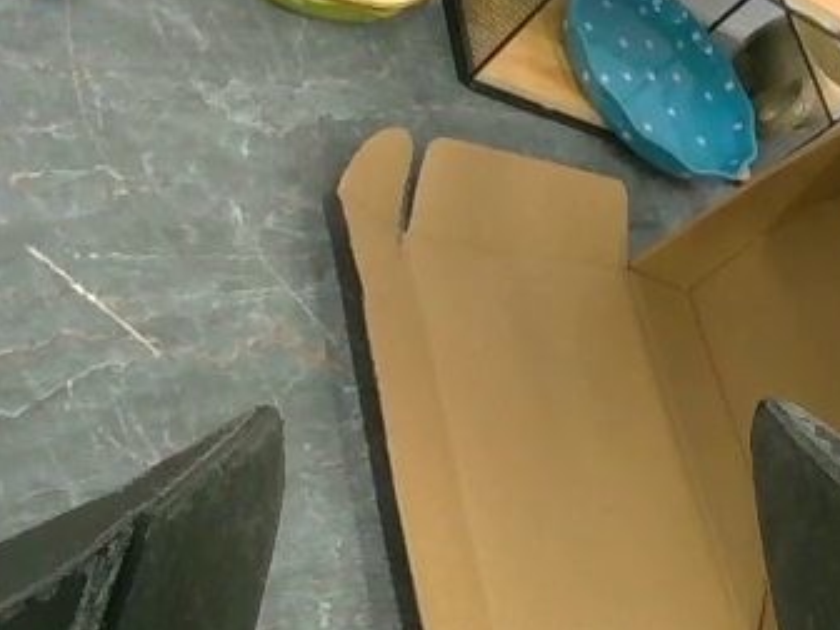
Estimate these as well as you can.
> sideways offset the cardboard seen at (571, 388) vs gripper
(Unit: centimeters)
right 2.8
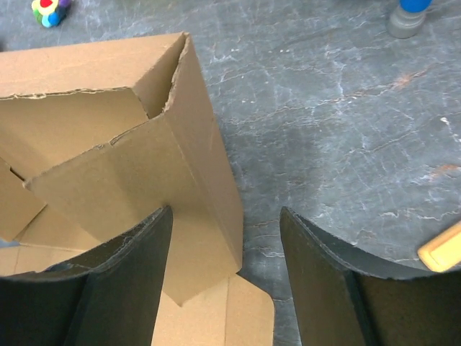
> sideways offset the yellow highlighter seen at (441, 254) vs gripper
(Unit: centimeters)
right 17.5
